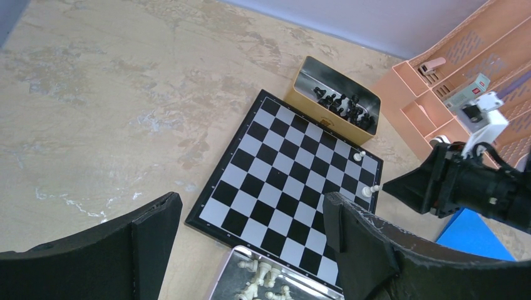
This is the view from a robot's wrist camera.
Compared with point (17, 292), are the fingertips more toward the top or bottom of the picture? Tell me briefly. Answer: The fingertips are closer to the top edge than point (17, 292).
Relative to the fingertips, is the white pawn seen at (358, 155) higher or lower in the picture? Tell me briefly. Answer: The white pawn seen at (358, 155) is higher in the picture.
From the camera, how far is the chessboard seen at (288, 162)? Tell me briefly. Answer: 46 cm from the camera.
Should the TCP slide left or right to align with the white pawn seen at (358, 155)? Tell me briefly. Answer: Right!
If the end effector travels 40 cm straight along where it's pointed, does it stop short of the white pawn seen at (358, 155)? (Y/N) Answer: N.
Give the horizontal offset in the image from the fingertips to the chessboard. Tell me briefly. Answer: Around 4 cm right.
